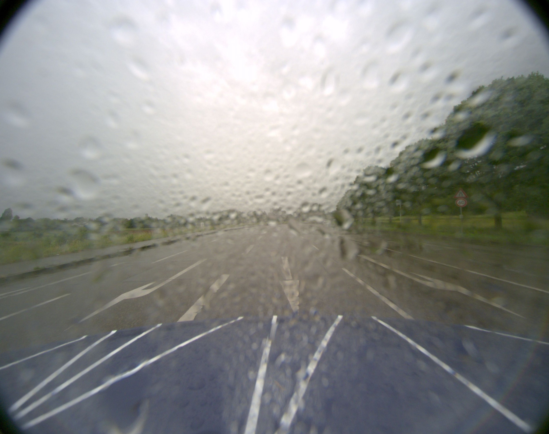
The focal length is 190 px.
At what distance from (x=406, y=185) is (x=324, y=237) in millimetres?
14784

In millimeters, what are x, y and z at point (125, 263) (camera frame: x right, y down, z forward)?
(-6338, 1879, 8166)

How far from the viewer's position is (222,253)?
31.4ft

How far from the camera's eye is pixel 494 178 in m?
15.3

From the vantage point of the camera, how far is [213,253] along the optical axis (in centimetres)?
978

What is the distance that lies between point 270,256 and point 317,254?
2125 millimetres

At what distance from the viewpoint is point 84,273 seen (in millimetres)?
6881

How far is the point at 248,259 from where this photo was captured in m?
7.95

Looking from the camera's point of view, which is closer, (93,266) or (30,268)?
(30,268)

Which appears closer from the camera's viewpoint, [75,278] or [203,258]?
[75,278]

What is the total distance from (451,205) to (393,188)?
606 inches

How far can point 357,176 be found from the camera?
44965 millimetres

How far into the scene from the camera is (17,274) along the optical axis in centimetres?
639

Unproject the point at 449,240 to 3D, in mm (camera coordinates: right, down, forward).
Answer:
(11945, 1433, 13221)

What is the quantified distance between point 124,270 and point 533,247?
17.5m

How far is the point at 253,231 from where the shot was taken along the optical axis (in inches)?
996

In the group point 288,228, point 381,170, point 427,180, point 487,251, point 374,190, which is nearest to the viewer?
point 487,251

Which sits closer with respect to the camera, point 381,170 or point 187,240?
point 187,240

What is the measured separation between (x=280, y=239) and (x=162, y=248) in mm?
8008

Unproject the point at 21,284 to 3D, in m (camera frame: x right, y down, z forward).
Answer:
(-7.89, 2.01, 5.98)

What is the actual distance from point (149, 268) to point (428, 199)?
29604 mm

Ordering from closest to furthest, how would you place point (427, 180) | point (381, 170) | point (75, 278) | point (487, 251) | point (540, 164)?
point (75, 278)
point (487, 251)
point (540, 164)
point (427, 180)
point (381, 170)

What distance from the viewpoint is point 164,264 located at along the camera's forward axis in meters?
7.69
